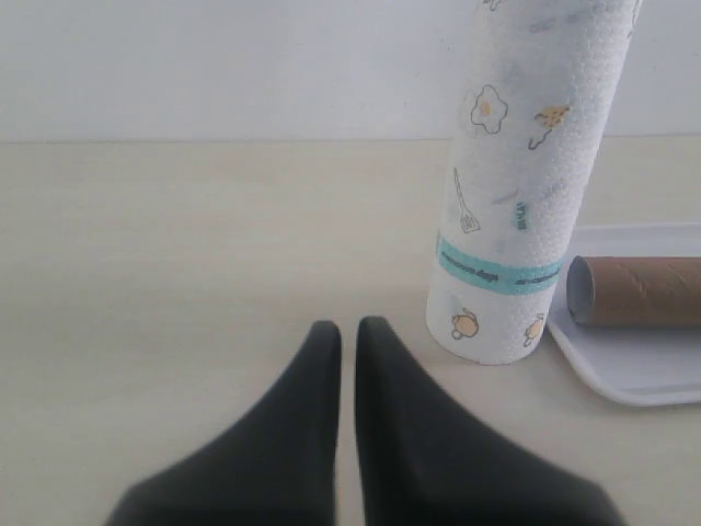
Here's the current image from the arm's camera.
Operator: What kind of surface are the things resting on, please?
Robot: A pale, beige tabletop
Operator: Give me the range from the camera to the roll at (515,197). (in millimetres) Number only.
Robot: 300
Operator: Estimate depth: the spot at (559,357). (in millimetres) Number only.
Robot: 369
Operator: How far back from the lens is the tray at (630,378) (millimetres)? Number only.
Robot: 352
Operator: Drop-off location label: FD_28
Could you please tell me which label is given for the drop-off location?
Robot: The drop-off location label is FD_28.
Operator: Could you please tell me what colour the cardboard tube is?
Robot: The cardboard tube is brown.
Operator: Which one is closer to the lens, the spot at (369,456) or the spot at (570,72), in this image?
Robot: spot at (369,456)
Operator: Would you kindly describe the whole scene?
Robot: A patterned roll of paper towels stands upright towards the right of a light surface, with a plain wall behind it. Next to it, a cardboard tube lies in a shallow tray that is partly out of view. Two dark gripper fingers reach in from the bottom of the picture.
